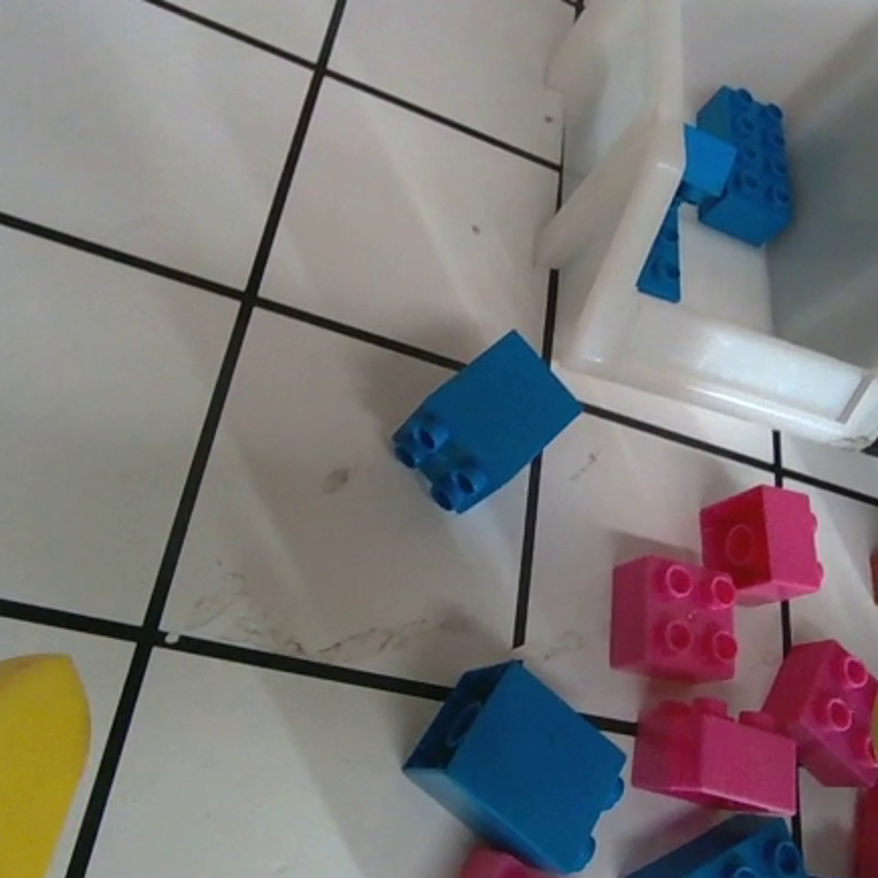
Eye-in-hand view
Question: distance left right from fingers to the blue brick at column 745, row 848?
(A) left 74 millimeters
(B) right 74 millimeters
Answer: (B)

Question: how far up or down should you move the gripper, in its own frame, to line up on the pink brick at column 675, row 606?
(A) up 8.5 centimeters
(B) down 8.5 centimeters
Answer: (B)

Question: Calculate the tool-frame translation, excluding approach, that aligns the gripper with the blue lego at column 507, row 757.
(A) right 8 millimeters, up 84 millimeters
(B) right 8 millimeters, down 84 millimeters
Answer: (B)

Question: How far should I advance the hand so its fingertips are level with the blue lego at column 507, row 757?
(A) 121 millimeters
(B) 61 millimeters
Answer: (B)

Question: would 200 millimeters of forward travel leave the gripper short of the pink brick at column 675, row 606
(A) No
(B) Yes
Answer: (A)

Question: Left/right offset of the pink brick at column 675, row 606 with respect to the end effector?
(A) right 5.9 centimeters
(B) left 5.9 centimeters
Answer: (A)

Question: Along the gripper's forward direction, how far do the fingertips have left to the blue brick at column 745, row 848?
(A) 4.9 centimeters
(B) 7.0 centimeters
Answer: (B)

